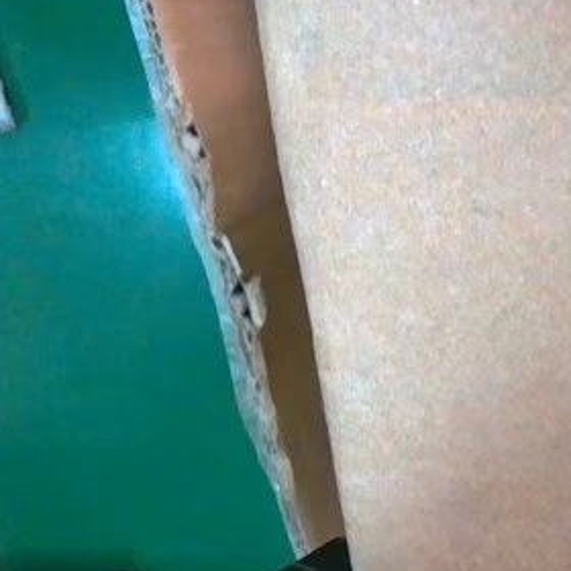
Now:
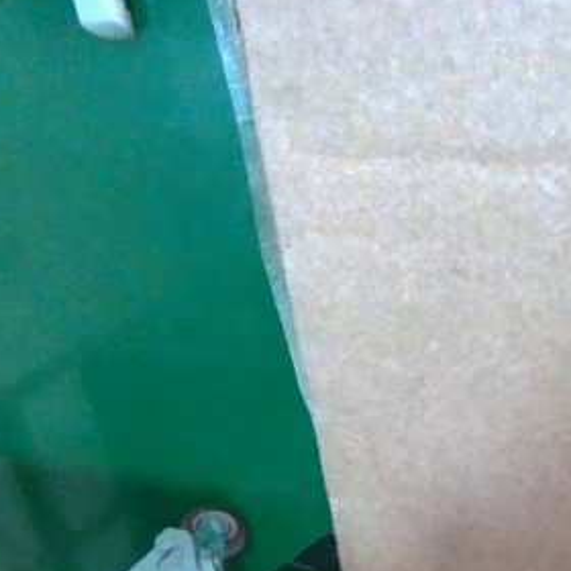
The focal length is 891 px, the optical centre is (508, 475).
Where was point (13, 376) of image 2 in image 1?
out of view
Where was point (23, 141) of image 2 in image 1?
out of view
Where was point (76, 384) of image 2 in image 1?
out of view
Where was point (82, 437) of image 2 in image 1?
out of view
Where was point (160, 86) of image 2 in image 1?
[43, 174]
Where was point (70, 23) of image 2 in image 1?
out of view
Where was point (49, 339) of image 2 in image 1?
out of view
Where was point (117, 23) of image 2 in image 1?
out of view
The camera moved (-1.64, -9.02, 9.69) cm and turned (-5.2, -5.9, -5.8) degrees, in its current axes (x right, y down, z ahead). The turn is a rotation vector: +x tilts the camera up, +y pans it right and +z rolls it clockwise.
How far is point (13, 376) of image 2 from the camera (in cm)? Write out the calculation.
Same point in image 1: out of view, so can't triangulate
Estimated depth ≈ 174.4 cm
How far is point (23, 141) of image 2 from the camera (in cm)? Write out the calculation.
Same point in image 1: out of view, so can't triangulate
Estimated depth ≈ 140.1 cm
